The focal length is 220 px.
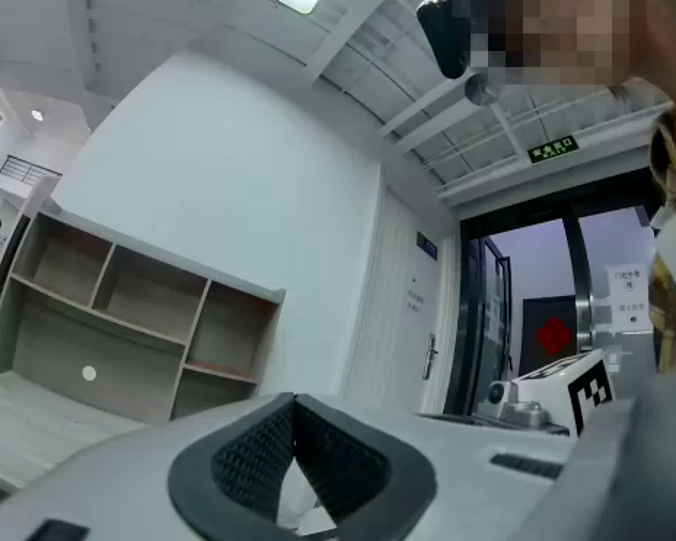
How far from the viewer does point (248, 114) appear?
0.916 metres

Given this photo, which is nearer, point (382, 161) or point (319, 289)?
point (319, 289)

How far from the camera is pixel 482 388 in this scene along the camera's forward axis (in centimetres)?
169.1

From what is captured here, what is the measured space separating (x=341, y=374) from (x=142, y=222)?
1.060m

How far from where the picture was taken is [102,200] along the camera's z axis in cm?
48.6

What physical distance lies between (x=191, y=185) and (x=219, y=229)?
0.695ft

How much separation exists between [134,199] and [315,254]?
774mm

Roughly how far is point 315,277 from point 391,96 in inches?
57.34

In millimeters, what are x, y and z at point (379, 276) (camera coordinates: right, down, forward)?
(241, 32, 1284)

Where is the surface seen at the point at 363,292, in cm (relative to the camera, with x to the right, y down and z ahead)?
(13.2, 11.1, 113.2)

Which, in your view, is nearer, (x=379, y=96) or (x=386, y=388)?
(x=386, y=388)

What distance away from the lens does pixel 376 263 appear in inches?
50.42

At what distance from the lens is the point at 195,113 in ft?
2.457

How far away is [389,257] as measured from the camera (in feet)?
4.498

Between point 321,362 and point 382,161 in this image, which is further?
point 382,161

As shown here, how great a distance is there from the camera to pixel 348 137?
132.5 centimetres

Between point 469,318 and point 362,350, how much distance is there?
3.938 ft

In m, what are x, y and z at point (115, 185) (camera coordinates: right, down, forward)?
(-0.772, -0.333, 0.521)

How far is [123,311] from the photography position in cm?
49.5

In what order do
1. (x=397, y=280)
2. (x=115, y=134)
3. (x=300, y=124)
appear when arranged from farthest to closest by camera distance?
(x=397, y=280), (x=300, y=124), (x=115, y=134)

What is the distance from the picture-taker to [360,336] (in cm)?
111.4

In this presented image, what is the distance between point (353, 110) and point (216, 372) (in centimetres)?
178.2

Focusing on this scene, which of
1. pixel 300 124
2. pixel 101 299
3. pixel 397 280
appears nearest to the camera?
pixel 101 299
